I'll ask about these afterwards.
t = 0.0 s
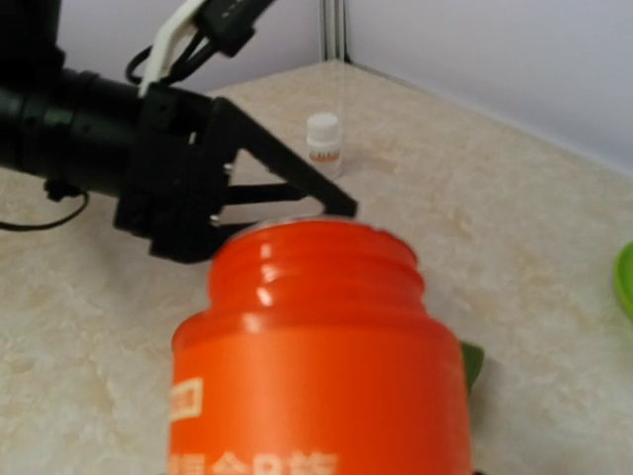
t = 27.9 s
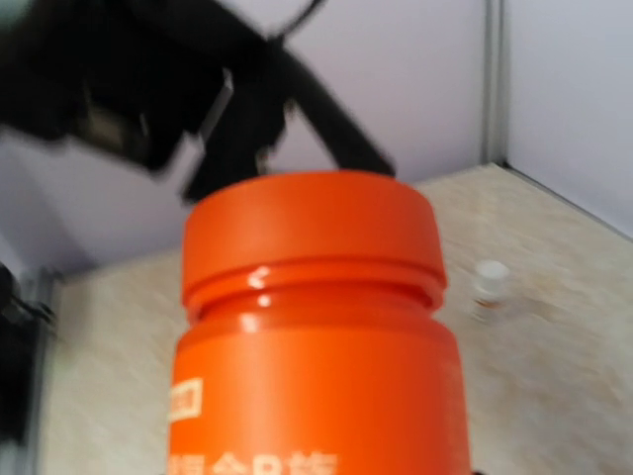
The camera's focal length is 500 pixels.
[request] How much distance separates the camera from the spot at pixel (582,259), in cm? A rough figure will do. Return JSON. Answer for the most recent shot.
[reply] {"estimate_cm": 57}
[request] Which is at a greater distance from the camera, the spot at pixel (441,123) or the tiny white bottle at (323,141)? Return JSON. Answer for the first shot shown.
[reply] {"estimate": "spot at pixel (441,123)"}
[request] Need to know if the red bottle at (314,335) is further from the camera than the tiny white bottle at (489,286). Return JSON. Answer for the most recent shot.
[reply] {"estimate": false}
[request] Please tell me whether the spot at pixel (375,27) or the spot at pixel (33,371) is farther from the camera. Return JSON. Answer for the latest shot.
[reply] {"estimate": "spot at pixel (375,27)"}
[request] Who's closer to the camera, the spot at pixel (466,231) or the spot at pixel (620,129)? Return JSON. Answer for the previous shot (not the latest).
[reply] {"estimate": "spot at pixel (466,231)"}
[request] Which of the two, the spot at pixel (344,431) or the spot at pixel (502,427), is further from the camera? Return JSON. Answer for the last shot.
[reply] {"estimate": "spot at pixel (502,427)"}
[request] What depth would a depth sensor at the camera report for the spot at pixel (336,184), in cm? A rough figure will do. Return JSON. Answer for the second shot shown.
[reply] {"estimate_cm": 8}
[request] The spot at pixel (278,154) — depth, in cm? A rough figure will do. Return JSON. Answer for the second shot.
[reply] {"estimate_cm": 73}
